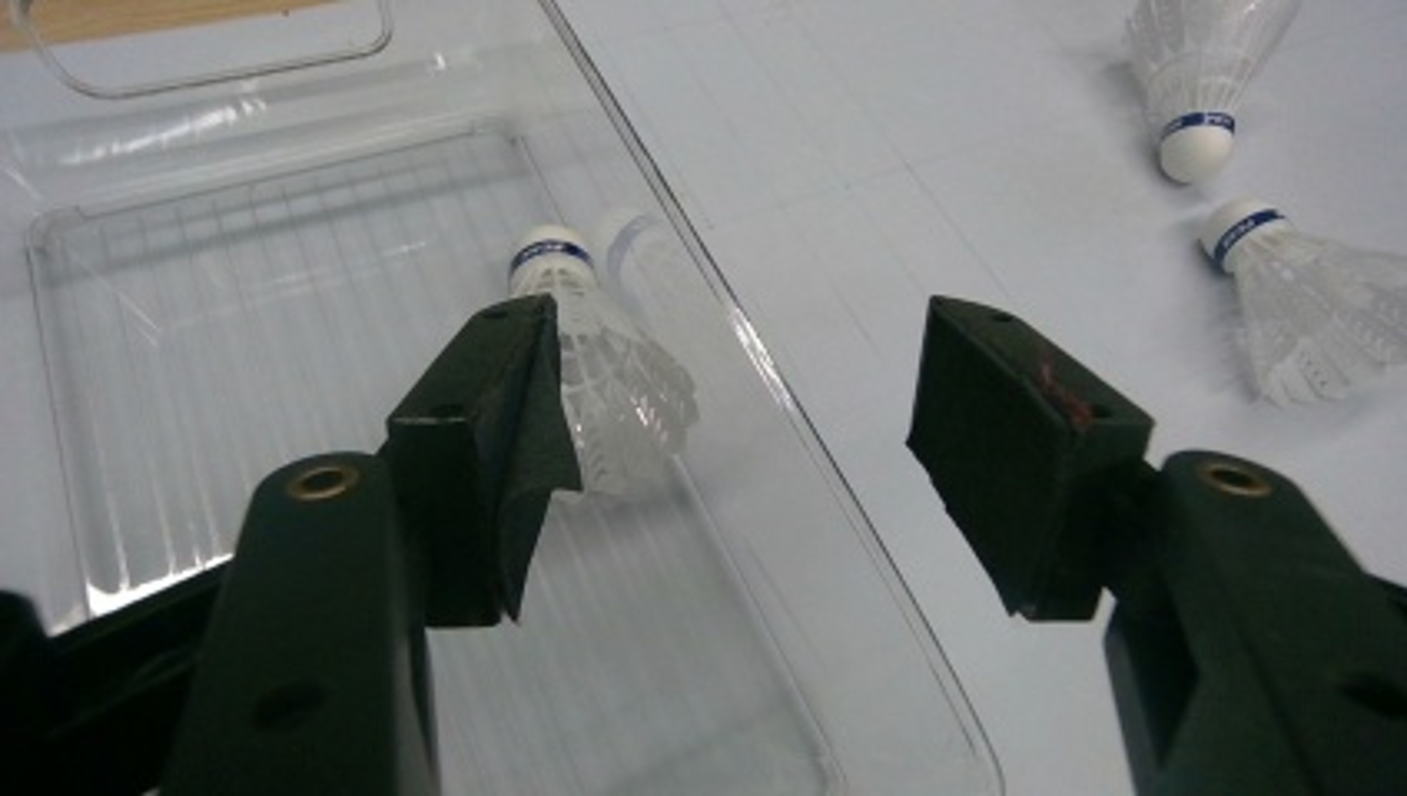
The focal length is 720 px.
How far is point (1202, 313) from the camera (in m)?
0.28
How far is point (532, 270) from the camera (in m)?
0.20
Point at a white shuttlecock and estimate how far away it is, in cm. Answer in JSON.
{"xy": [628, 389], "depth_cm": 18.1}
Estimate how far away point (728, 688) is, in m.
0.19
